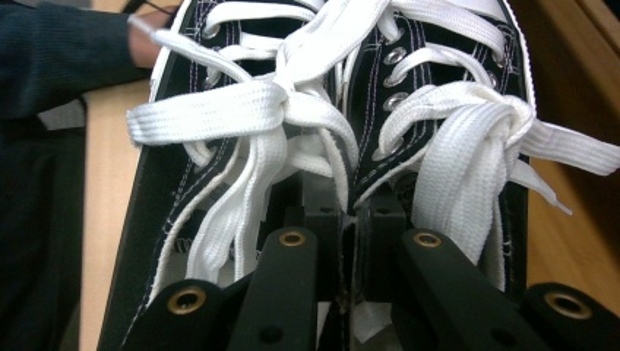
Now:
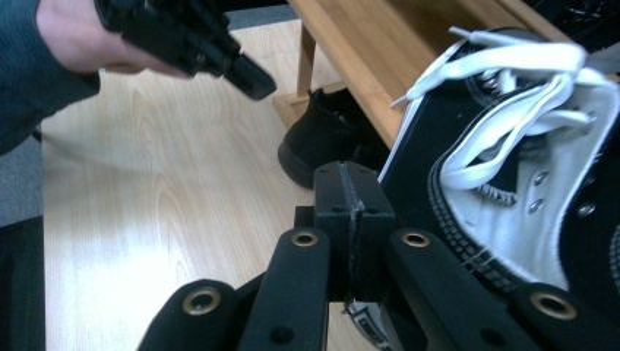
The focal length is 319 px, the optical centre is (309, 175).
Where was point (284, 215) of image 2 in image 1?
hidden
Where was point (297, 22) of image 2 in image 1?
out of view
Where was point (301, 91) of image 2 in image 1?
hidden
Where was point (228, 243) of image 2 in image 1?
hidden
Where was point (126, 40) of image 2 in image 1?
out of view
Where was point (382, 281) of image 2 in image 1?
on the gripper
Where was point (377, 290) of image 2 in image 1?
on the gripper
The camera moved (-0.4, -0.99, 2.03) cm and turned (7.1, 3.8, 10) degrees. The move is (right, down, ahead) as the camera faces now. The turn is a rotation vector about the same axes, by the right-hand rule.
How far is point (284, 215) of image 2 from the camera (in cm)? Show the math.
In image 1: hidden, so can't triangulate
Estimated depth ≈ 38.2 cm
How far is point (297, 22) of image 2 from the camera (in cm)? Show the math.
In image 1: out of view, so can't triangulate
Estimated depth ≈ 58.5 cm
